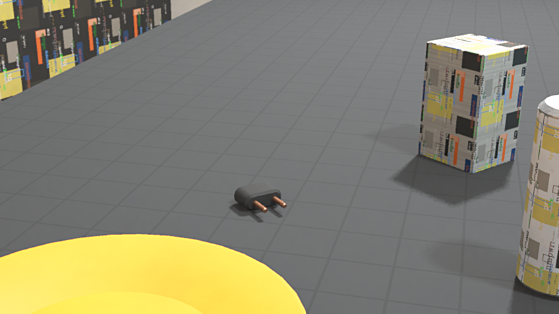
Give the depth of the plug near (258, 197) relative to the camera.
Approx. 66.1 centimeters
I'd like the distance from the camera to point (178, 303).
Approx. 51.5 centimeters
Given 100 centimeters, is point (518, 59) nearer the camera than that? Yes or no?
Yes
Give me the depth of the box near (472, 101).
Approx. 72.9 centimeters
